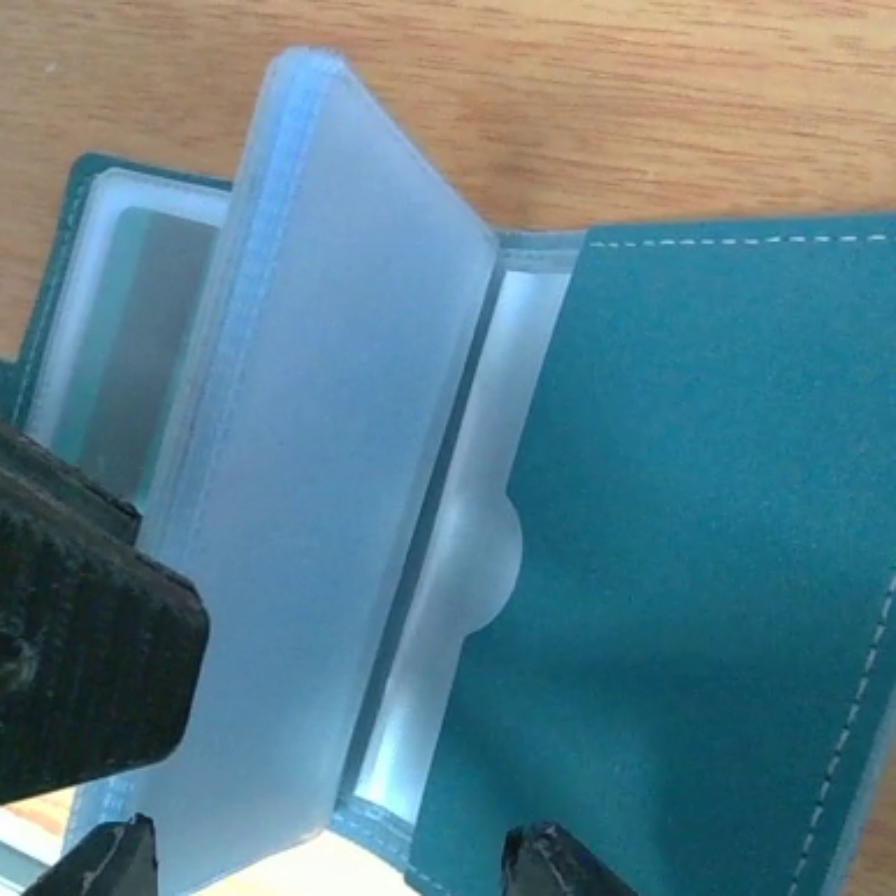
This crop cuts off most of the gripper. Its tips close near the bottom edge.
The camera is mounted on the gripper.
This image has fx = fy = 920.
### How far off is the card holder at (565, 528) from the hand's fingertips? Use cm.
Looks like 6.3 cm.

